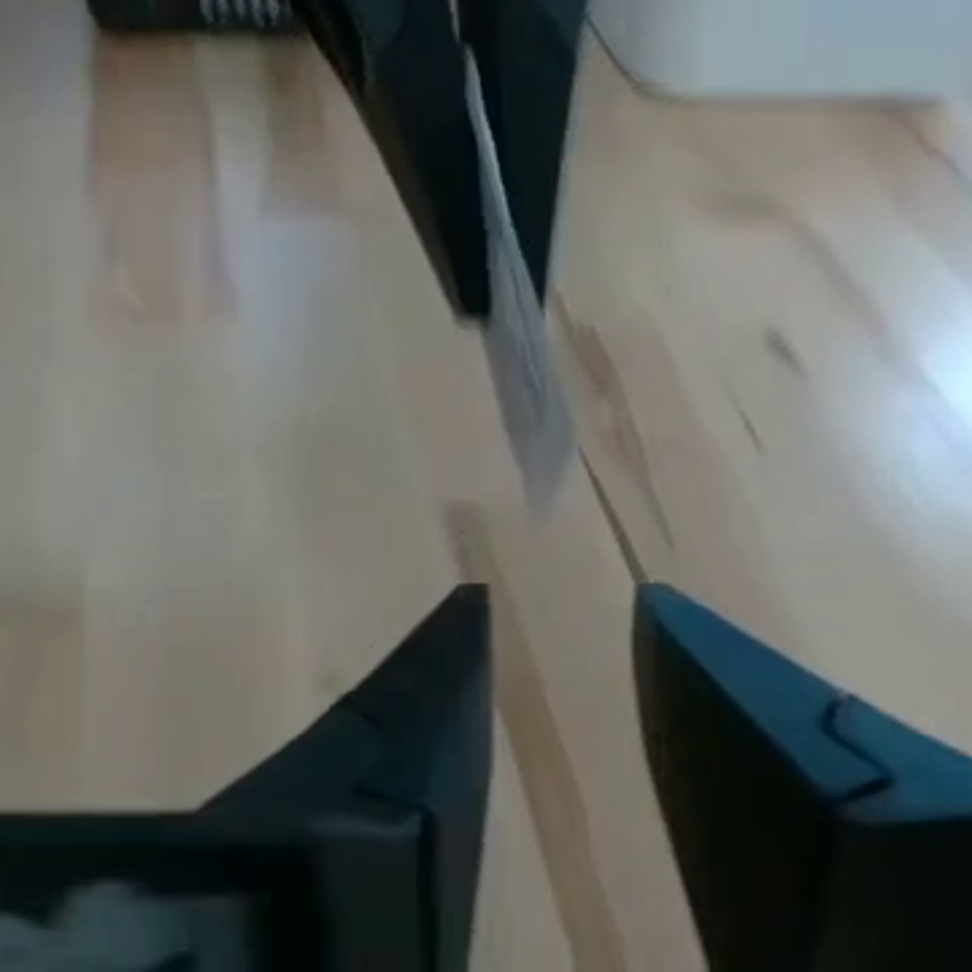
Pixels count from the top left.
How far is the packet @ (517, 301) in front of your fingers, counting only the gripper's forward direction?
That'd be 0.026 meters.
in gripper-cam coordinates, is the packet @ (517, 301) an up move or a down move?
Head up to aim at the packet @ (517, 301).
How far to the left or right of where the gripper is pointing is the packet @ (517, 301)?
Estimate: 0.008 meters left.
